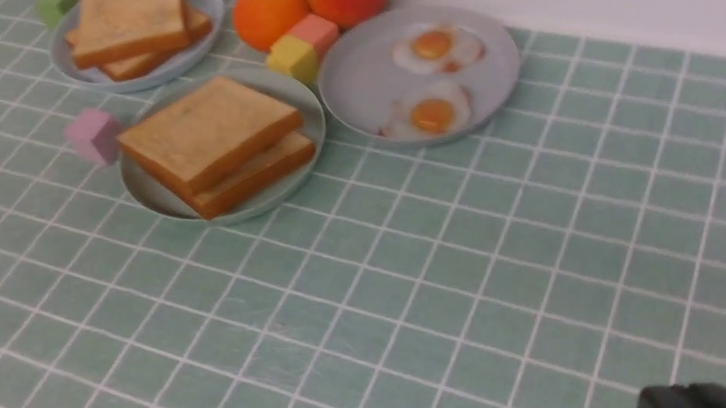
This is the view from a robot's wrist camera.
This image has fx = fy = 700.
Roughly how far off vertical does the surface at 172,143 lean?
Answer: Roughly 87 deg.
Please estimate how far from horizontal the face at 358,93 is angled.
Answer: Roughly 4 deg.
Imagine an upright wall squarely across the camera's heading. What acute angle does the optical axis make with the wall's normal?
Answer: Roughly 48 deg.
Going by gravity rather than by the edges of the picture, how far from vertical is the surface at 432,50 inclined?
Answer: Roughly 85 deg.
